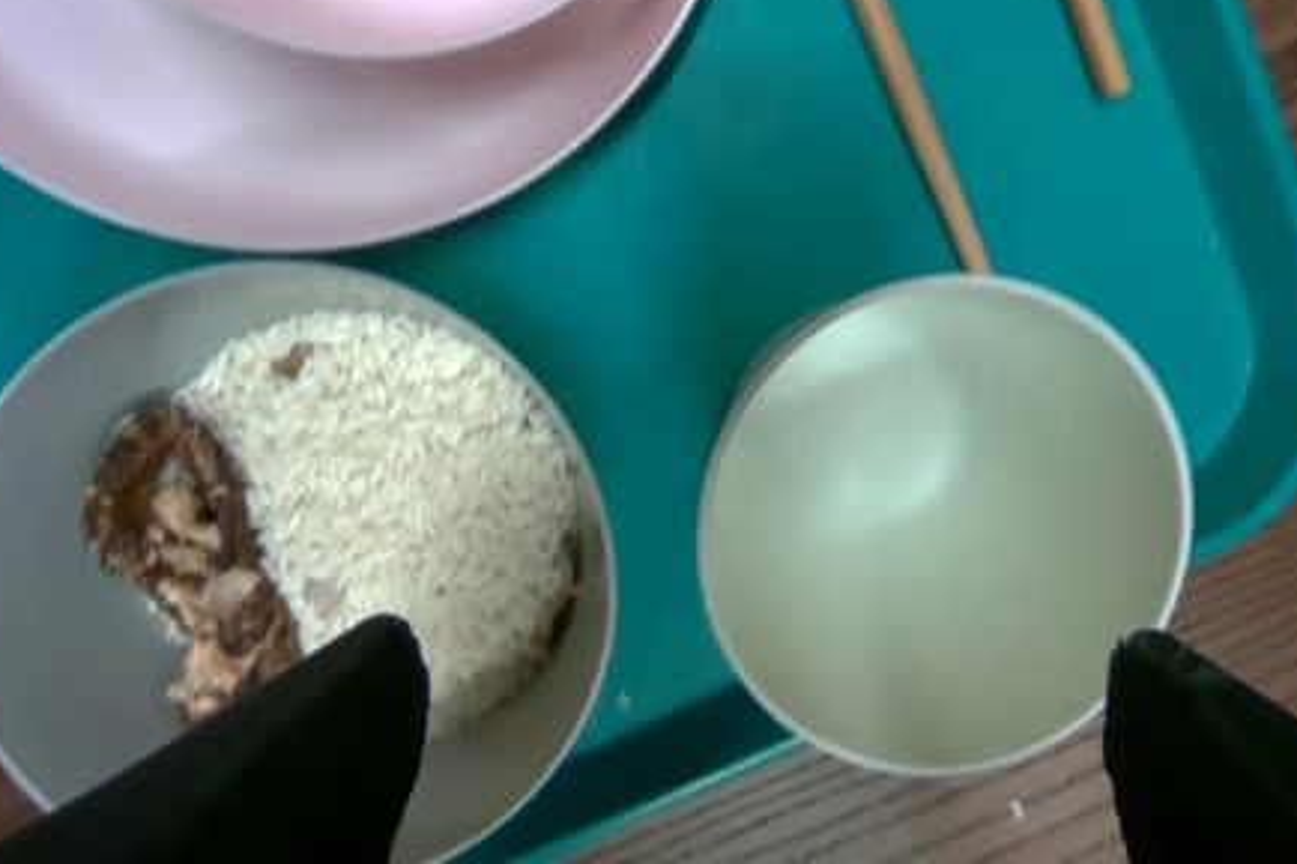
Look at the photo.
### Find the true width of the small white cup at (909, 653). No need to be exact.
About 7 centimeters.

### Camera-to-teal tray range? No need to be exact.
About 22 centimeters.

